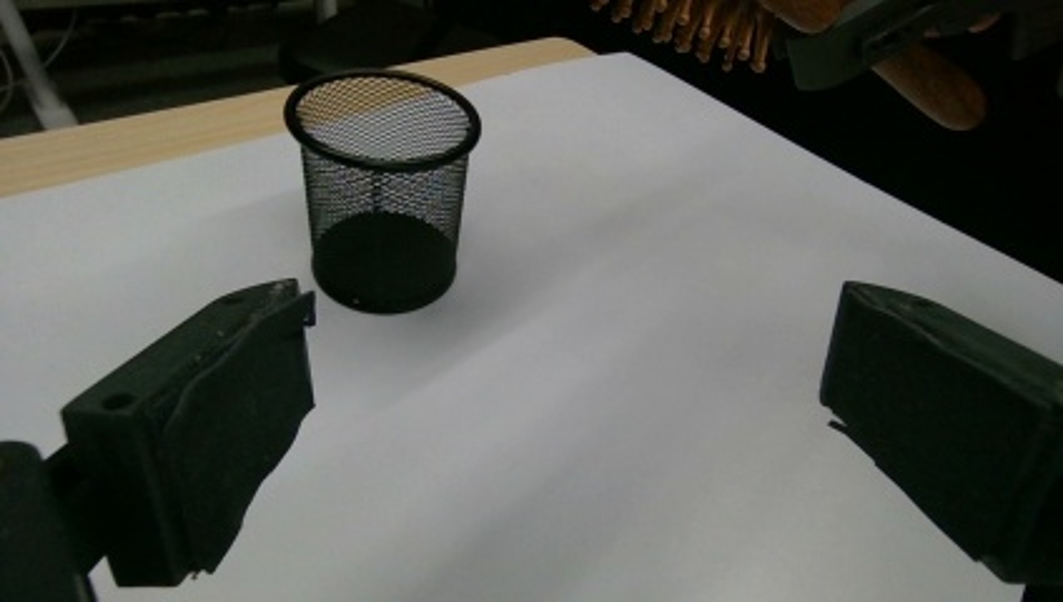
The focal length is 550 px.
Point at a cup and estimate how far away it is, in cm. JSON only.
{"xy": [382, 126], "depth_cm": 30.4}
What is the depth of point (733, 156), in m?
0.504
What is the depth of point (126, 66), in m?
1.546
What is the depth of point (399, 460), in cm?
24.4
